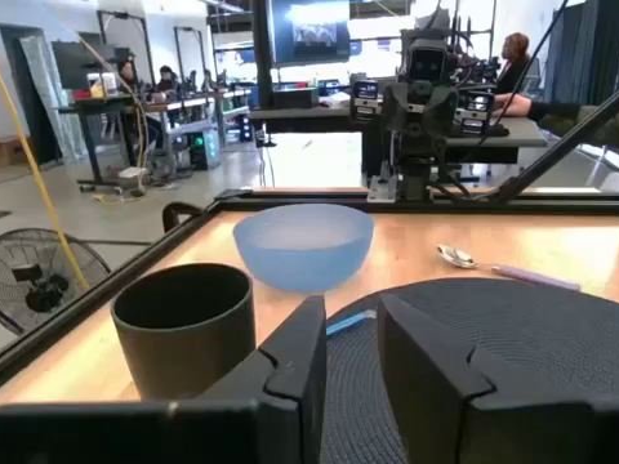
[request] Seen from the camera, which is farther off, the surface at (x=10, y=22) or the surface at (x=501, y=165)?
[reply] the surface at (x=10, y=22)
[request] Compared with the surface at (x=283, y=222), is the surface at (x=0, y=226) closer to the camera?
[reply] nope
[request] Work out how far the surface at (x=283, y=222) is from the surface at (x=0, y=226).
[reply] approx. 400.3 cm
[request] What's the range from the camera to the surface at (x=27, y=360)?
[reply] approx. 38.9 cm
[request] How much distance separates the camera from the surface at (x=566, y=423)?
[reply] approx. 3.9 cm
